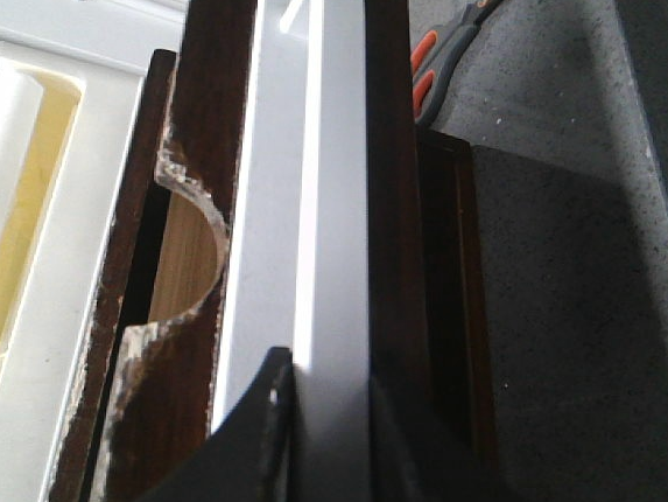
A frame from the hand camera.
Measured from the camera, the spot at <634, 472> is 23 cm away.
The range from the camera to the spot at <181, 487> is 7 cm.
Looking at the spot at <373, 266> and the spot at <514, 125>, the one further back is the spot at <514, 125>.
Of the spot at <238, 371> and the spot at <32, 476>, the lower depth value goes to the spot at <238, 371>.
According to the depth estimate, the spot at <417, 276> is 13 cm from the camera.
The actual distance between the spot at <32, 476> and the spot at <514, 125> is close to 30 cm.
